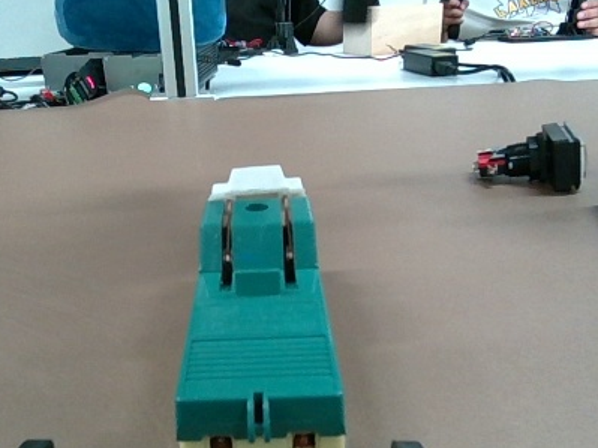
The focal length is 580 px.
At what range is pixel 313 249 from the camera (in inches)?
8.02

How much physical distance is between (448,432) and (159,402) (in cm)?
9.0

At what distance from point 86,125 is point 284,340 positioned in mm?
507

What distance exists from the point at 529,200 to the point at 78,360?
27.3cm

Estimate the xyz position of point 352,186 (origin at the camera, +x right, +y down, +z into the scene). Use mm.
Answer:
(35, -24, 389)

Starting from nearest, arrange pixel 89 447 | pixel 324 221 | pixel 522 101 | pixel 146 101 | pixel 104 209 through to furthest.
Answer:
pixel 89 447, pixel 324 221, pixel 104 209, pixel 522 101, pixel 146 101

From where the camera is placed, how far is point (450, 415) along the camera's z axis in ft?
0.579

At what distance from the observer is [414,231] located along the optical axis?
0.314 m

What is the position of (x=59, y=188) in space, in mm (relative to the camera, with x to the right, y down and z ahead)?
(-170, -25, 401)

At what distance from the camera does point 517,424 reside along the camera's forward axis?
0.172 metres

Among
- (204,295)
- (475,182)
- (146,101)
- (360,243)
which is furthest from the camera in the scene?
(146,101)

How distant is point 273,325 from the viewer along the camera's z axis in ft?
0.556

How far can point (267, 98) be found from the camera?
71.9 centimetres

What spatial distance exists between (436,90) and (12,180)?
0.503 m

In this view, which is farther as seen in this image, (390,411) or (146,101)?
(146,101)

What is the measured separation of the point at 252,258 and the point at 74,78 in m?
0.681

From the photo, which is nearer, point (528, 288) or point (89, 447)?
point (89, 447)

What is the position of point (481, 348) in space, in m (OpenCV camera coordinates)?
(0.065, 0.045, 0.211)

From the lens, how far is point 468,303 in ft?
0.793

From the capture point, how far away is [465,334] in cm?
21.8

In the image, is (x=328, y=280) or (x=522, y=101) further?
(x=522, y=101)

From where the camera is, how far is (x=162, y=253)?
292mm
